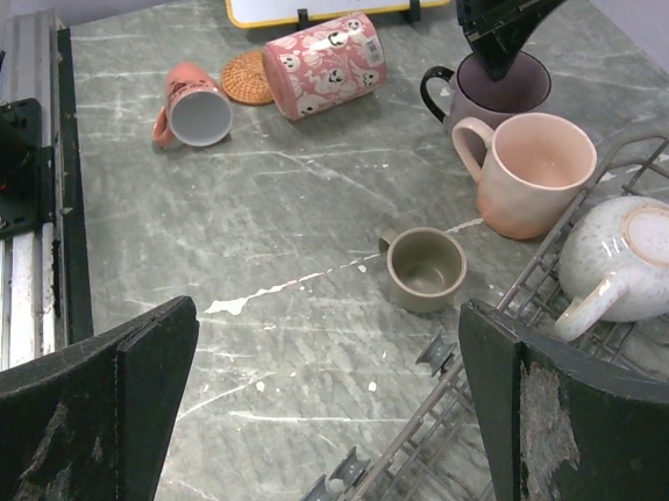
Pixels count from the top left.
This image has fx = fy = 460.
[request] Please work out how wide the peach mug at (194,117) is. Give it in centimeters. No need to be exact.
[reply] A gripper closing on the peach mug at (194,117) needs an opening of about 7 centimeters.
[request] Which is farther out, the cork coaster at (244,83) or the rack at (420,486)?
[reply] Comparing how far the cork coaster at (244,83) and the rack at (420,486) are from the camera, the farther is the cork coaster.
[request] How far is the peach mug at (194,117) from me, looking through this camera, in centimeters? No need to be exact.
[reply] The range from the camera to the peach mug at (194,117) is 49 centimeters.
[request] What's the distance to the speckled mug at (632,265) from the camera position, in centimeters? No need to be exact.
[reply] The depth of the speckled mug at (632,265) is 33 centimeters.
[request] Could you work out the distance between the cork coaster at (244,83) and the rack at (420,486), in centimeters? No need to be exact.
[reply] The 3D distance between the cork coaster at (244,83) and the rack at (420,486) comes to 48 centimeters.
